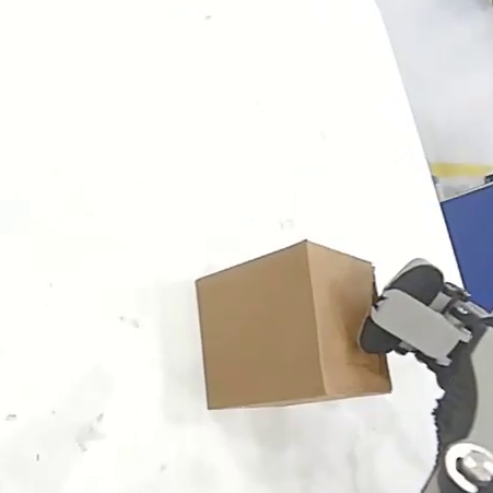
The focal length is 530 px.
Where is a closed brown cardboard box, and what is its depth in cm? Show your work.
Position in the image: (285, 330)
Edges: (280, 249), (300, 405)
Apparent size = sqrt((300 - 280)^2 + (405 - 249)^2) = 157 px
Actual size: about 8.4 cm
Distance from the camera = focal length * actual size / apparent size = 530 * 8.4 / 157 = 28.4 cm
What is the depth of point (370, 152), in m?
0.579
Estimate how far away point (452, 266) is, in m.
0.701
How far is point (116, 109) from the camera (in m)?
0.306
